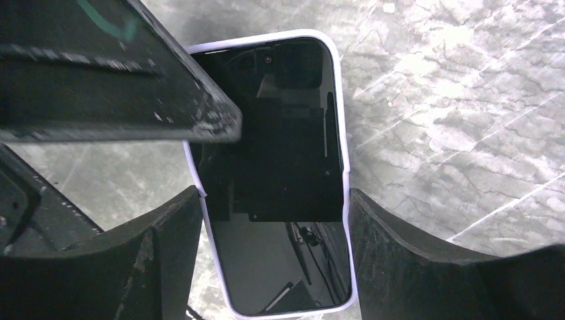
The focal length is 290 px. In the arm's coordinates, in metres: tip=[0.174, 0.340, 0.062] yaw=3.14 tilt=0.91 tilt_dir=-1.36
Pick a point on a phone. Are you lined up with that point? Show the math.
Phone: at (271, 179)
Going straight down, the gripper lands at: (276, 194)
Gap right in the picture ≈ 0.000 m
Gap up in the picture ≈ 0.008 m
Picture right, in the arm's axes = (cos(yaw), sin(yaw)) = (cos(3.14), sin(3.14)) = (-1.000, 0.002)
Picture up, in the arm's axes = (-sin(yaw), cos(yaw)) = (-0.002, -1.000)
Move = gap right × picture right + gap up × picture up = 0.000 × (-1.000, 0.002) + 0.008 × (-0.002, -1.000) = (0.000, -0.008) m
Goal = tip + move = (0.174, 0.340) + (0.000, -0.008) = (0.174, 0.332) m
Distance to move = √(0.000² + (-0.008)²) = 0.008 m
Lined up (within 0.02 m)? 0.008 < 0.02, so yes
